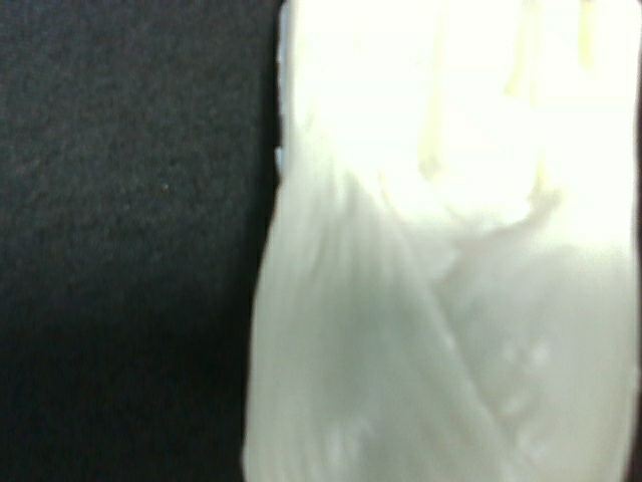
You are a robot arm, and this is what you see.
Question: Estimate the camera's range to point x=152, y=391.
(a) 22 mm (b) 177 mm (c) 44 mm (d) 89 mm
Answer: d

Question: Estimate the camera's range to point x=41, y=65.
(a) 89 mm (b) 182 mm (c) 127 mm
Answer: a

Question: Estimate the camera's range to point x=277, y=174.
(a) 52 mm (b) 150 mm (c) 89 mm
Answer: c

